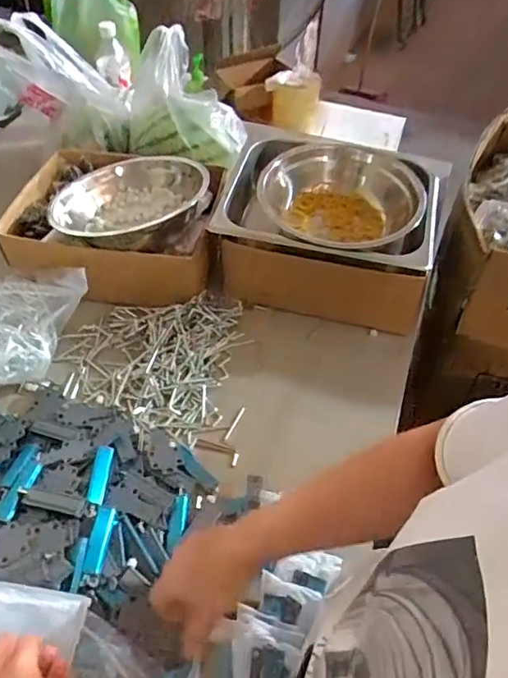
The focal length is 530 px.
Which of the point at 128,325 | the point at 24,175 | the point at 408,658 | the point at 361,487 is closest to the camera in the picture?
the point at 408,658

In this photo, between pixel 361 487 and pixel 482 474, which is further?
pixel 361 487

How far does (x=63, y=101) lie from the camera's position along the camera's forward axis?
3.312ft

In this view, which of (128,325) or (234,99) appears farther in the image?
(234,99)

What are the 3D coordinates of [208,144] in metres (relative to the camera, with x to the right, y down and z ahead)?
(-0.085, -0.365, 0.990)

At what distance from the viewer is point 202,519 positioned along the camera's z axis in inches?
25.33

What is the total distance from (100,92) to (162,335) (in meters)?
0.479

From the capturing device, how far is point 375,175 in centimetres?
87.7

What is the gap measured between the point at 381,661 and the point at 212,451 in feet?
1.407

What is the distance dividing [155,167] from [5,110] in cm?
72.4

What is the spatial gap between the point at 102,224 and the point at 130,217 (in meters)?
0.054

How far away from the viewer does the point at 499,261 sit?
0.754 metres

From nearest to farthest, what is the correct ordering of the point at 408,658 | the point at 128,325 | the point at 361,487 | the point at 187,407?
the point at 408,658 → the point at 361,487 → the point at 187,407 → the point at 128,325

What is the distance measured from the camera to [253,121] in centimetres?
129.3

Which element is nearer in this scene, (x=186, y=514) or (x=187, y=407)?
(x=186, y=514)

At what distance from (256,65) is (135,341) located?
923 millimetres

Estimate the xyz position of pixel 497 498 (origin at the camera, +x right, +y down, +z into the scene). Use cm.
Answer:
(13.9, 9.1, 30.3)

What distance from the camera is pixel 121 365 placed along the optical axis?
0.812 metres

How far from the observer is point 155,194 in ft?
3.043

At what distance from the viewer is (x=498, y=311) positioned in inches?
32.01

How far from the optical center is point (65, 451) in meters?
0.672

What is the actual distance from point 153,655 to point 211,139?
823mm

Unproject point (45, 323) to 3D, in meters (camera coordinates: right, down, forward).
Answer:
(-0.307, -0.022, 0.780)
